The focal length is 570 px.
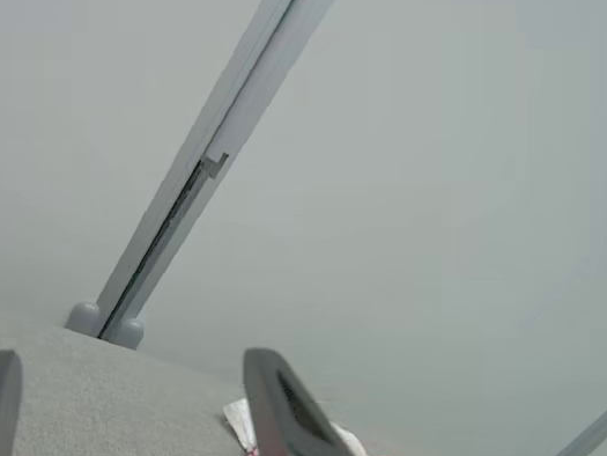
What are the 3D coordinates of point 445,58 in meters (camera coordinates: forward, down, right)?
(0.794, -0.202, 0.165)

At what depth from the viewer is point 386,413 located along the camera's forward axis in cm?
102.1

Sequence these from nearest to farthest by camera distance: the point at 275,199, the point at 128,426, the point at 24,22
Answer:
1. the point at 128,426
2. the point at 24,22
3. the point at 275,199

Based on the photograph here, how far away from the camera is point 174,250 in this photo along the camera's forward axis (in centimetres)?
75.0

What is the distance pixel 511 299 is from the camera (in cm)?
100.1

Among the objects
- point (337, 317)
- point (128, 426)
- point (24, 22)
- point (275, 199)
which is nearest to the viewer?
point (128, 426)

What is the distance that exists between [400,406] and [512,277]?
277mm

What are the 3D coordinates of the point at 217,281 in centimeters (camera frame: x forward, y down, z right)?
(79.6, 7.3, -11.7)

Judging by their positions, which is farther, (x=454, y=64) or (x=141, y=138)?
(x=454, y=64)

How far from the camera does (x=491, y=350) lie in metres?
1.038

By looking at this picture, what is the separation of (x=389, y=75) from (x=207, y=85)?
0.227 meters

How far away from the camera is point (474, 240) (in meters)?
0.928

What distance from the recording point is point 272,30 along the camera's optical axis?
701 mm

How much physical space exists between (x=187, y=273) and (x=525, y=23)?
51.4 cm

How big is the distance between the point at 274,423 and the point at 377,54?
0.717m

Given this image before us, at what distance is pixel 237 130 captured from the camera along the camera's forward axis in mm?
725

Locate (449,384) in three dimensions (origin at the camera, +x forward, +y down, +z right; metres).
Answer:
(1.039, 0.273, 0.249)

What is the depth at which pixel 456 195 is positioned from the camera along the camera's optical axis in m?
0.883

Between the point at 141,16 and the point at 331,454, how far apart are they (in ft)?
2.069

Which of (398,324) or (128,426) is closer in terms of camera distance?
(128,426)

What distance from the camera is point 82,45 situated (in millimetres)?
607

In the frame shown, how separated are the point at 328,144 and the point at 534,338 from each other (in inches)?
21.24

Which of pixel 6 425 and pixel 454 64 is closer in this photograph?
pixel 6 425
